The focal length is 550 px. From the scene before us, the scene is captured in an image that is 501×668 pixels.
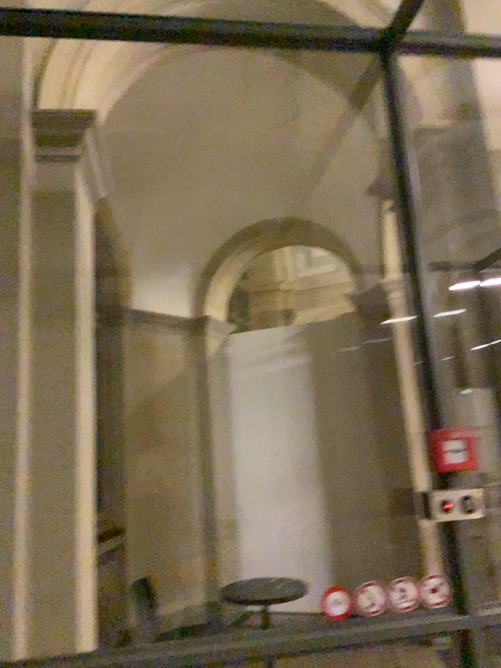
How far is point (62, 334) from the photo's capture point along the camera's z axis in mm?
2205

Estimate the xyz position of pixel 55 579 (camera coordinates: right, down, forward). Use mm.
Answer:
(-717, 930, 2045)

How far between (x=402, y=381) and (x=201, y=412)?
66 cm

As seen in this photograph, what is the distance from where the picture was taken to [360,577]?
1.72 meters

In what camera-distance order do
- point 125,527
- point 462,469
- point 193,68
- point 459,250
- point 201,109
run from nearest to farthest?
point 125,527 → point 462,469 → point 459,250 → point 193,68 → point 201,109

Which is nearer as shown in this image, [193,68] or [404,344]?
[404,344]

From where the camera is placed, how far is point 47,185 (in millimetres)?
2375

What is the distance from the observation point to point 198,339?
1.78m

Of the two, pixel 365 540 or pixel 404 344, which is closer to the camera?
pixel 365 540

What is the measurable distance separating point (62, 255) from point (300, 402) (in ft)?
3.86

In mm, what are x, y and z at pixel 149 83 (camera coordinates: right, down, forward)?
(-701, -1694, 3865)

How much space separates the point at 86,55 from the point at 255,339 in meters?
1.69

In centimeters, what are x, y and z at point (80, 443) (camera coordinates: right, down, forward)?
(-58, 40, 190)

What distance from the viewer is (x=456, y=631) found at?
5.61ft

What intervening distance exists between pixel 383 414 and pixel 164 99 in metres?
3.32

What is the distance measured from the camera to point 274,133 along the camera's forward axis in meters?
4.75

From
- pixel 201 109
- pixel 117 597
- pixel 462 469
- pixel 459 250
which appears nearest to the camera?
pixel 462 469

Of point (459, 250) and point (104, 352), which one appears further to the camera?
point (459, 250)

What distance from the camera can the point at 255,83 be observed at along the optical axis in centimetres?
408

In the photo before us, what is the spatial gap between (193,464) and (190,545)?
0.79 ft

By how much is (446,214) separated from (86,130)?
1.78 metres

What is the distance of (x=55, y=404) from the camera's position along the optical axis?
2174mm

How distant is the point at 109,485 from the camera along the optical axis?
5.73 ft
